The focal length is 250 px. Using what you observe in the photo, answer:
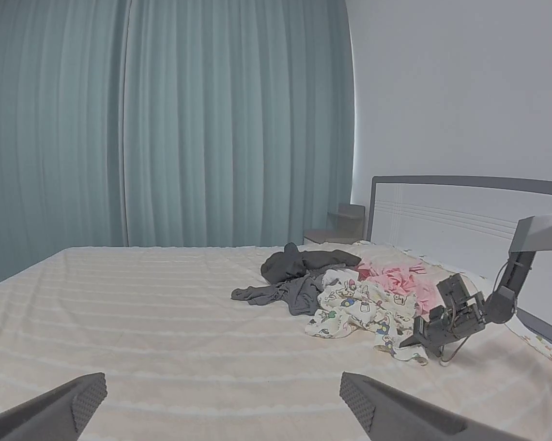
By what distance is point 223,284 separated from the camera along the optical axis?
87.8cm

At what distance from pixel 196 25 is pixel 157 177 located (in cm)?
116.5

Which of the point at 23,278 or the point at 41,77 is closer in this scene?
the point at 23,278

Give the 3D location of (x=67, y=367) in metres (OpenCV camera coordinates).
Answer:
(-0.405, 0.290, 0.331)

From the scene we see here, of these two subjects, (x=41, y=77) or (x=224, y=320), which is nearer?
(x=224, y=320)

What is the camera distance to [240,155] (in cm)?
172.5

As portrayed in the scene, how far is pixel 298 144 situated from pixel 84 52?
5.695ft

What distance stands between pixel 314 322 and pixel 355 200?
144.6 centimetres

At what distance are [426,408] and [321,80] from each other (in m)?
2.118

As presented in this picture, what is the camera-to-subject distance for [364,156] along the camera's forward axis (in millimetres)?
1813

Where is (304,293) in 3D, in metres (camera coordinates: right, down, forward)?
(0.091, 0.220, 0.753)

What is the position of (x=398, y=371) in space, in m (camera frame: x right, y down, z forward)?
(0.269, 0.301, 0.453)

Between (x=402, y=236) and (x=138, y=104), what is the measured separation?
1857 millimetres

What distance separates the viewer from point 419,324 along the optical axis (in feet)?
1.677

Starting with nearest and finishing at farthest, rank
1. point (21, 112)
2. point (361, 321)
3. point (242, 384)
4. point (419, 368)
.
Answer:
point (242, 384) < point (419, 368) < point (361, 321) < point (21, 112)

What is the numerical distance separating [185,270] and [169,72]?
139.3cm

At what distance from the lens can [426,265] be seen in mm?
918

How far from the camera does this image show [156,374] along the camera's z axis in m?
0.382

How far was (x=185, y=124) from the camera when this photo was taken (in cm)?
159.3

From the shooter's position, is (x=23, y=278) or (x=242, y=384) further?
(x=23, y=278)

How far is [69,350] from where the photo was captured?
38.1 cm

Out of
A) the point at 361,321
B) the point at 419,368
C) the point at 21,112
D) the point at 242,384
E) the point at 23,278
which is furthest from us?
the point at 21,112

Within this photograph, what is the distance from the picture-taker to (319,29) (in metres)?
1.765
